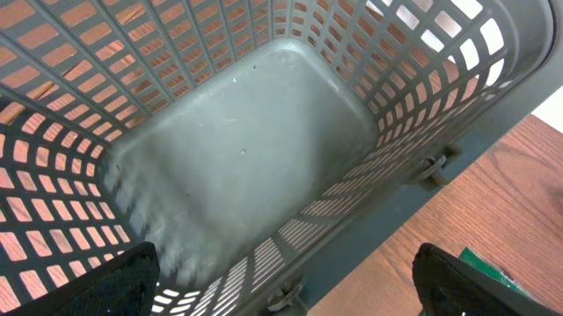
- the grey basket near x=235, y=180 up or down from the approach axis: down
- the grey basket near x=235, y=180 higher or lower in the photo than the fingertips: higher
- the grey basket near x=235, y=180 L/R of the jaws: left
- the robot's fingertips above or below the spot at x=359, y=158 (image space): below
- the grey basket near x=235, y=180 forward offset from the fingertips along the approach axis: 269 millimeters
